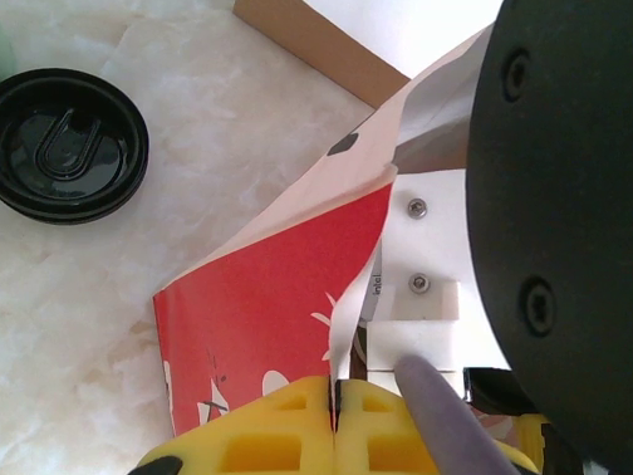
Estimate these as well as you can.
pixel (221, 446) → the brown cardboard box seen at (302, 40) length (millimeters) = 343
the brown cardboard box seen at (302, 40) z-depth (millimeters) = 364
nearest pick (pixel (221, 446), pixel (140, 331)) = pixel (221, 446)
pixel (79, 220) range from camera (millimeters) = 283
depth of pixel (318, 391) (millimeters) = 85
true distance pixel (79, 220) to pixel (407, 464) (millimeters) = 259
